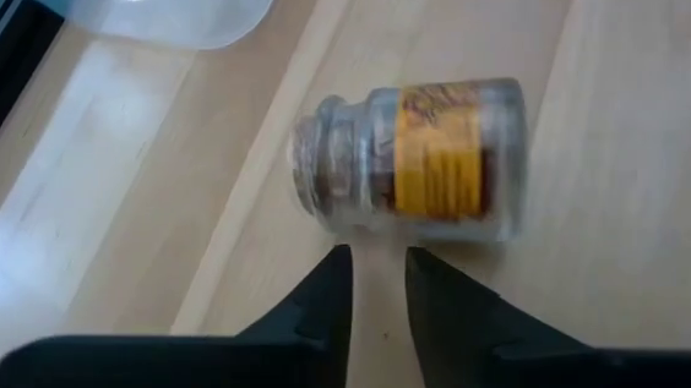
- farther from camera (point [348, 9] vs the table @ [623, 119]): Point [348, 9]
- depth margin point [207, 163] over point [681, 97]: 4 centimetres
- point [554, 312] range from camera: 11 centimetres
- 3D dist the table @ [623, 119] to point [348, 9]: 11 centimetres
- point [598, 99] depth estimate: 13 centimetres
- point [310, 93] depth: 15 centimetres
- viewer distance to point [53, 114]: 19 centimetres
